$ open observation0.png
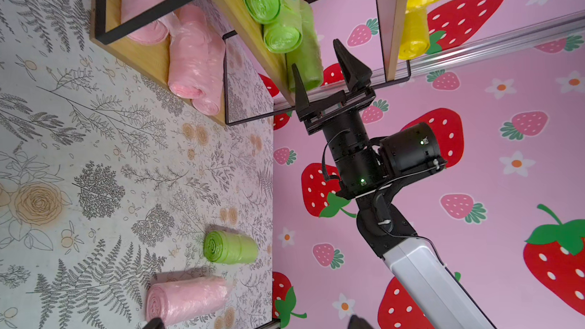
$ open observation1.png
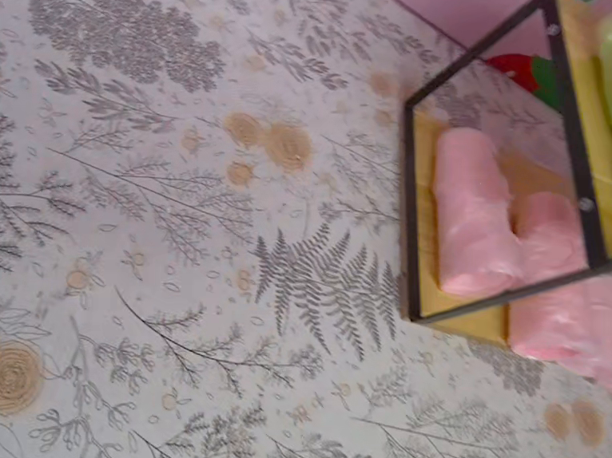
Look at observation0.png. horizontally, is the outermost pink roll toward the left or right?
left
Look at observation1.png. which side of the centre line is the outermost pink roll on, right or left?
right
